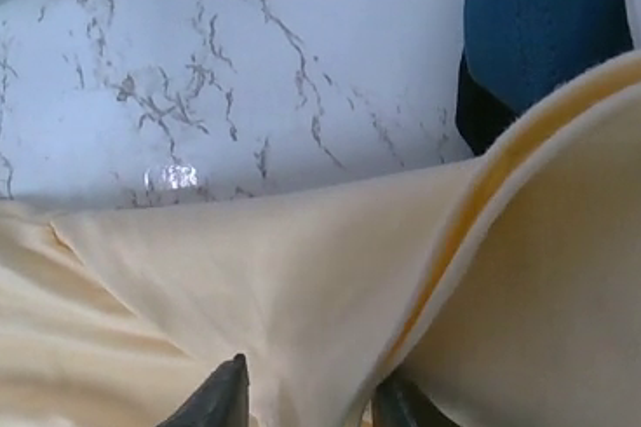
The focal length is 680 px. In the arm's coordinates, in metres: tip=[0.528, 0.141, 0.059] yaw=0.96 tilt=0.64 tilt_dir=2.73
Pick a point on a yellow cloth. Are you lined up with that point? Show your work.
Yellow cloth: at (627, 293)
Where the gripper would land if lowered straight down: (308, 377)
Gap right in the picture ≈ 0.062 m
Gap up in the picture ≈ 0.024 m
Picture right, in the arm's axes = (cos(yaw), sin(yaw)) = (cos(0.96), sin(0.96)) = (0.574, 0.819)
Picture up, in the arm's axes = (-sin(yaw), cos(yaw)) = (-0.819, 0.574)
Move = gap right * picture right + gap up * picture up = 0.062 * (0.574, 0.819) + 0.024 * (-0.819, 0.574) = (0.016, 0.065) m
Target = tip + move = (0.528, 0.141) + (0.016, 0.065) = (0.544, 0.206) m
Distance to move = sqrt(0.016^2 + 0.065^2) = 0.067 m
Lined up (within 0.02 m)? 0.067 >= 0.02, so no
